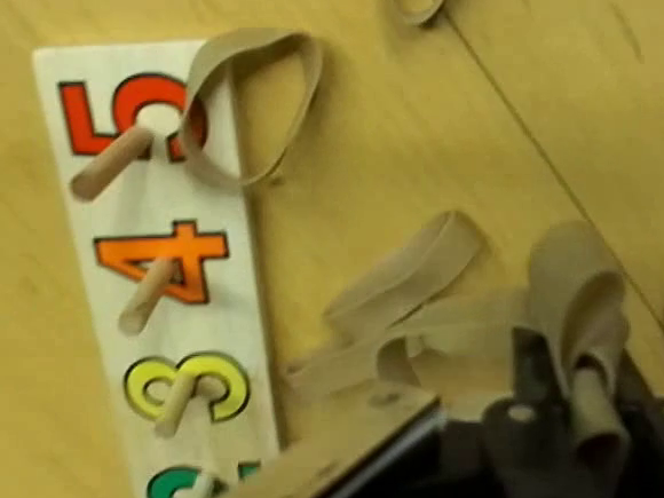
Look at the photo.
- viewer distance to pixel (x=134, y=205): 25.9 cm
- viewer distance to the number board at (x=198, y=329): 27.2 cm
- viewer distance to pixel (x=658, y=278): 26.3 cm
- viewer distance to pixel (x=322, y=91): 25.2 cm
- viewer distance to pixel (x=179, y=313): 27.1 cm
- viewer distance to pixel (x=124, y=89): 24.6 cm
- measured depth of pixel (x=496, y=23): 24.0 cm
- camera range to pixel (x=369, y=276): 27.2 cm
